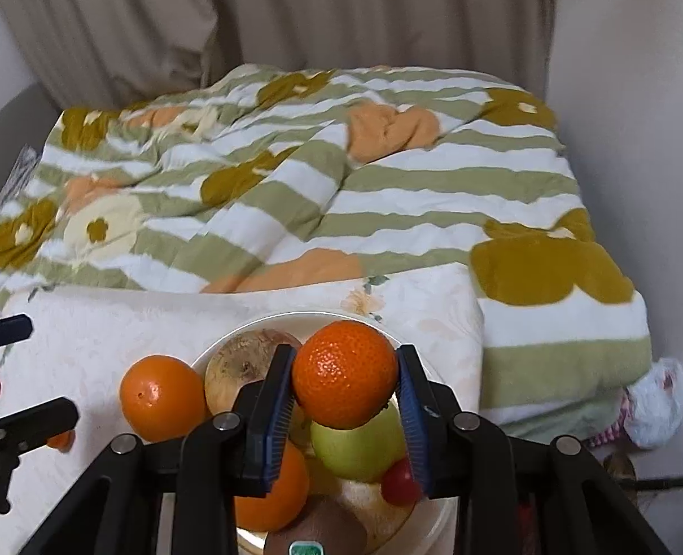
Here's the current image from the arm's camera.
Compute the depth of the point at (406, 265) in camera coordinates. 46 cm
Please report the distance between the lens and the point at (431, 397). 9 cm
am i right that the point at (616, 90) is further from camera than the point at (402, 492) Yep
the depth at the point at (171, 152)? 79 cm
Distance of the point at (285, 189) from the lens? 58 cm
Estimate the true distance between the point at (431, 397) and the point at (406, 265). 38 cm
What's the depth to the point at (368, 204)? 62 cm
